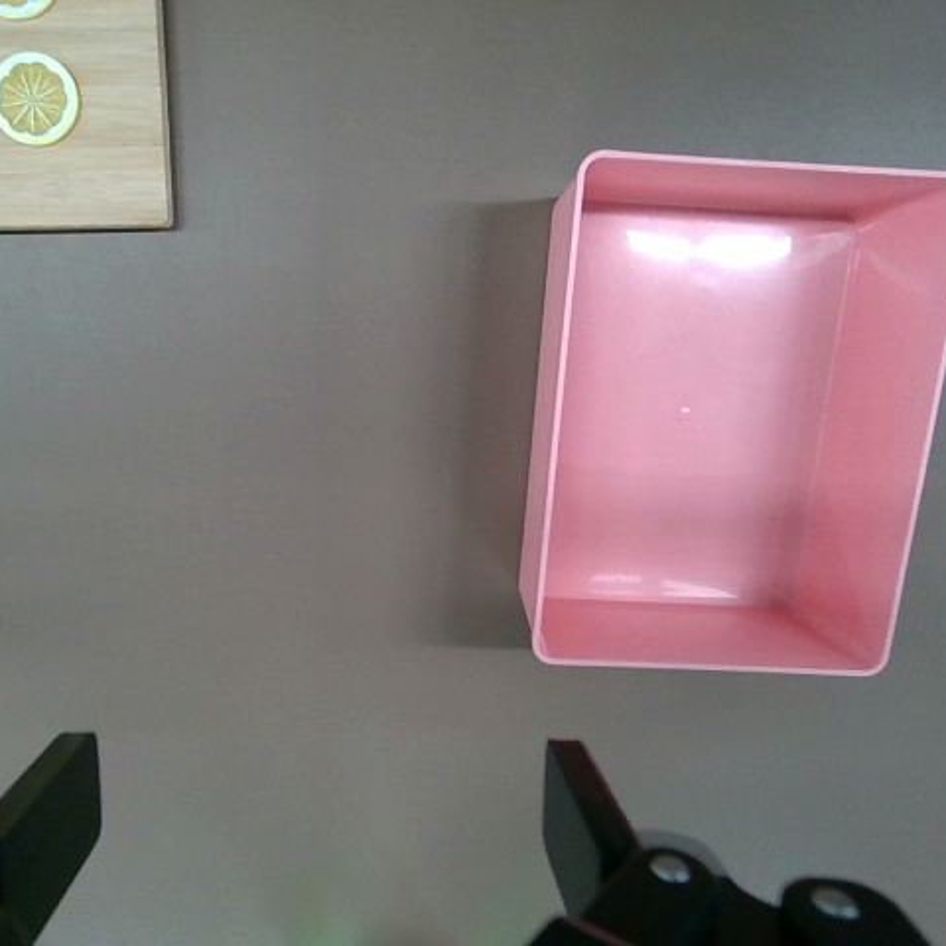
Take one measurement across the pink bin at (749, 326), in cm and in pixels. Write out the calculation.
Actual span ~ 32.5 cm
Opposite edges: (723, 668), (769, 162)
Span in pixels = sqrt((769 - 723)**2 + (668 - 162)**2) = 508 px
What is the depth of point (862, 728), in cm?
62.5
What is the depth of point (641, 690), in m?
0.62
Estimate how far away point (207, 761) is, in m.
0.63
